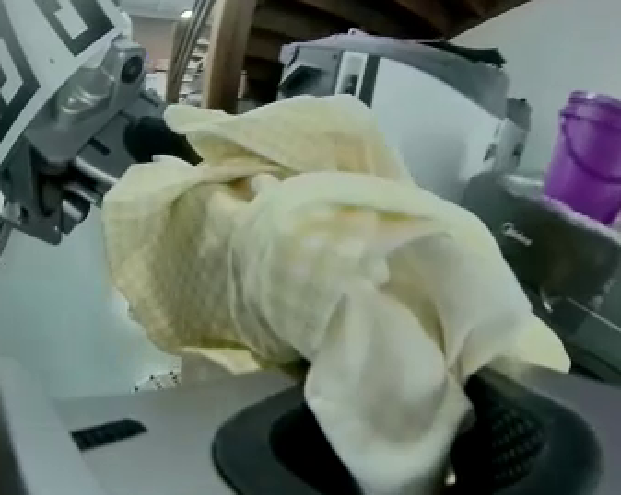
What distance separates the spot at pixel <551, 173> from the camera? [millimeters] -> About 306 millimeters from the camera.
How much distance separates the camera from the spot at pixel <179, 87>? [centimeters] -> That's 271.8 centimeters.
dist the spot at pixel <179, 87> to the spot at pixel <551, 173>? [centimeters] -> 337.2 centimeters
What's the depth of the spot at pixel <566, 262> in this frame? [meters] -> It's 0.245 meters away.
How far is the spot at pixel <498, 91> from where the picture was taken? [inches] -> It's about 20.9 inches away.
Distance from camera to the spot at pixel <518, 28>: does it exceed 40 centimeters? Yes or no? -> Yes.
